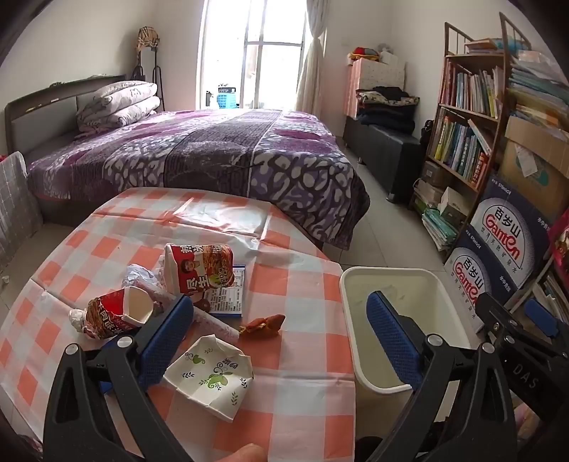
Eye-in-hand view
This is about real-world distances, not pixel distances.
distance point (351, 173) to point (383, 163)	0.87 metres.
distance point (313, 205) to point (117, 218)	0.49 metres.
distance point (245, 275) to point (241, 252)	0.05 metres.
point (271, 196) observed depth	0.57 metres.
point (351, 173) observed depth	0.58 metres.
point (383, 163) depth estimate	1.25 metres.
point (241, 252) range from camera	0.36 metres.
